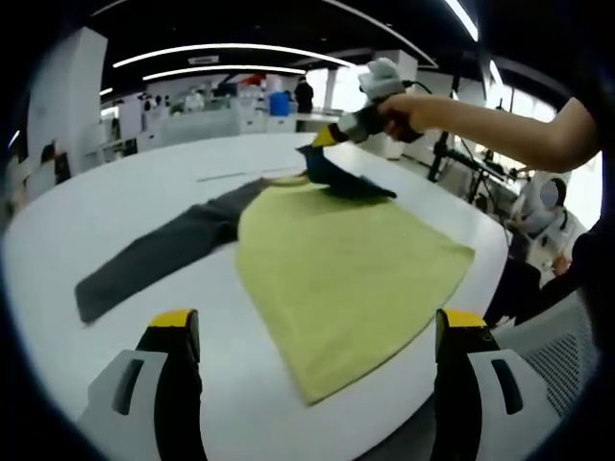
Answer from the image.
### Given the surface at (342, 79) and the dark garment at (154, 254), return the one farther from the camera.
surface at (342, 79)

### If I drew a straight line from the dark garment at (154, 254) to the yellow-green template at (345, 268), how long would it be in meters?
0.281

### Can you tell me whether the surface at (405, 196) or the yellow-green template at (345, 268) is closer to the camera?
yellow-green template at (345, 268)

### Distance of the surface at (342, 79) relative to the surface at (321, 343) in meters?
6.215

